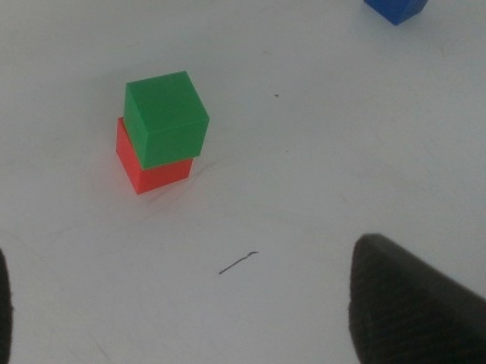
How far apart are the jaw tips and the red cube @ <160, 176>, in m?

0.368 m

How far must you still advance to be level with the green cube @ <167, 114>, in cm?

30.3 cm

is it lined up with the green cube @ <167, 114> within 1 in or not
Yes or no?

no

